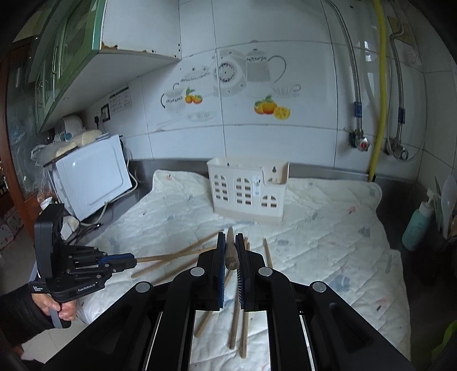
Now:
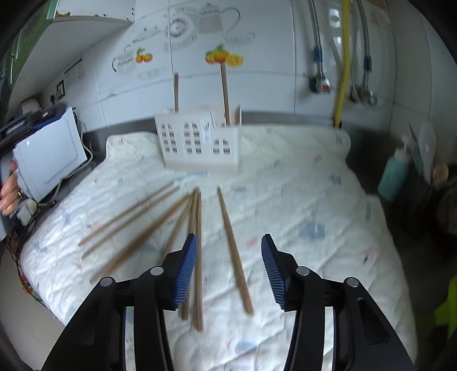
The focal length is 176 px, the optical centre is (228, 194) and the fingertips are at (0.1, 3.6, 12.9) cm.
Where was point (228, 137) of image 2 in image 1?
[276, 194]
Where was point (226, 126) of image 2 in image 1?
[275, 183]
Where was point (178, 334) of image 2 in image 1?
[224, 359]
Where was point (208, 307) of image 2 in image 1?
[251, 340]
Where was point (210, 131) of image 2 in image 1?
[260, 187]
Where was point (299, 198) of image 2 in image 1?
[332, 252]
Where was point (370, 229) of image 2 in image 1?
[388, 281]
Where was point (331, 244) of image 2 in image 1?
[353, 295]
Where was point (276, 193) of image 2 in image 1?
[313, 247]
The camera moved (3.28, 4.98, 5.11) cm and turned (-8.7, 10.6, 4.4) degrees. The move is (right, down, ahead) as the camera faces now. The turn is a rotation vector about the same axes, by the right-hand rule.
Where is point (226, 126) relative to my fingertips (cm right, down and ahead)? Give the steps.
Match in image 1: (275, 183)
Lens distortion: too large to triangulate
Estimated depth ≈ 33.3 cm
Right of the camera ≈ -0.3 cm
Down from the camera ≈ -13.5 cm
From the fingertips = (right, down, depth) − fingertips = (-0.3, -13.5, 33.3) − (0.1, 3.6, 12.9) = (-0.4, -17.1, 20.4) cm
Would the fingertips close on that exact spot? no
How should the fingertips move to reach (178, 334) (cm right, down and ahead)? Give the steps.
Match in image 1: (224, 359)
Lens distortion: too large to triangulate
Estimated depth ≈ 13.8 cm
Right of the camera ≈ -5.3 cm
Down from the camera ≈ 15.0 cm
From the fingertips = (right, down, depth) − fingertips = (-5.3, 15.0, 13.8) − (0.1, 3.6, 12.9) = (-5.4, 11.4, 0.9) cm
Would the fingertips close on that exact spot? no
